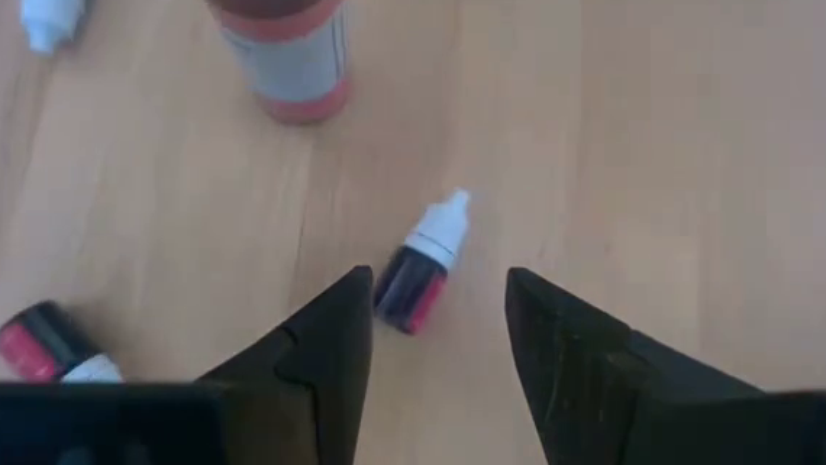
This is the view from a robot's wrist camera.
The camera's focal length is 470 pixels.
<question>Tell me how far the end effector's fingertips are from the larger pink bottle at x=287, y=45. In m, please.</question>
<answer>0.070 meters</answer>
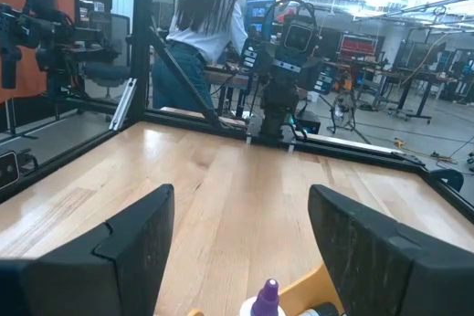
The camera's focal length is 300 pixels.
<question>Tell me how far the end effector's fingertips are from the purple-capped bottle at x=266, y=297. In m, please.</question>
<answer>0.074 meters</answer>
